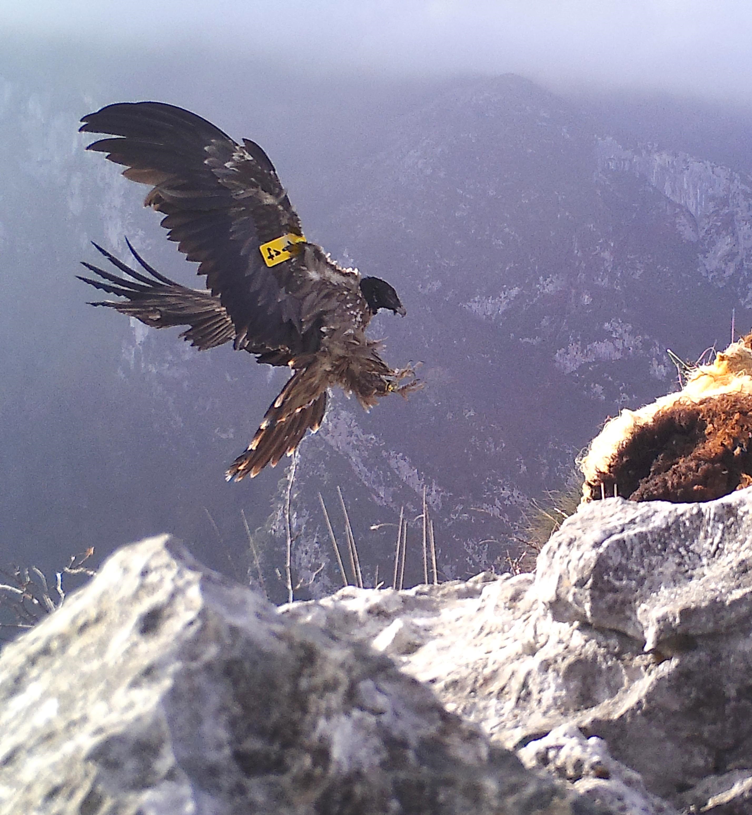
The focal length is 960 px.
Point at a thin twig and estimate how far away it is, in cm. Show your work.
Location: (290, 528)
Endpoints: (288, 601), (296, 450)
Apparent span = sqrt((296 - 288)^2 + (601 - 450)^2) = 151 px
Real span ≈ 46.0 cm
Depth = focal length * real span / apparent span = 960 * 46.0 / 151 = 292.5 cm
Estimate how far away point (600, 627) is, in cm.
196.4
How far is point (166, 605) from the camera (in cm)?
153.6
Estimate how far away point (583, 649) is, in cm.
196.0
